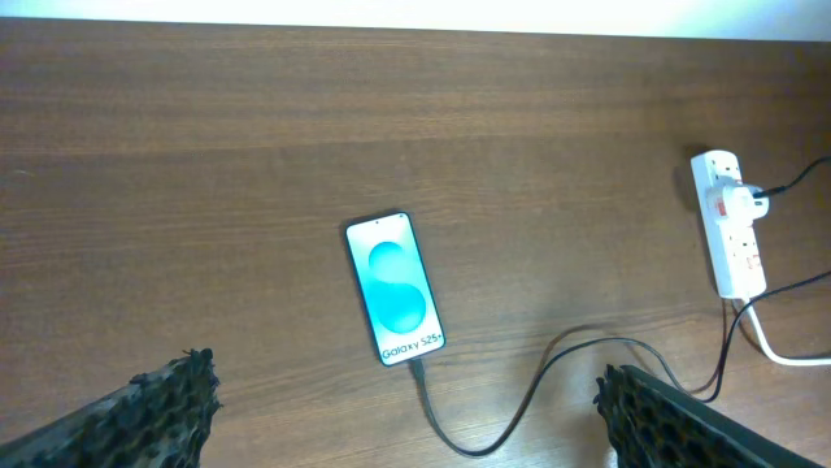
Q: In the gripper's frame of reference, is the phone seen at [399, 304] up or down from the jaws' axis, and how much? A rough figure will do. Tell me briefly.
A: It's 200 millimeters down in the gripper's frame.
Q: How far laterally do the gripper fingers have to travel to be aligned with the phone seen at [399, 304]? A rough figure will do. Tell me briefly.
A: It comes to 19 millimeters to the left.
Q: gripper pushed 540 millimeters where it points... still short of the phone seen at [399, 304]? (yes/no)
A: No
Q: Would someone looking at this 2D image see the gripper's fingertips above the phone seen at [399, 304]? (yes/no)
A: No.
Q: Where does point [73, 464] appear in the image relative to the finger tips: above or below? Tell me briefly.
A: Point [73, 464] appears below the finger tips in the image.
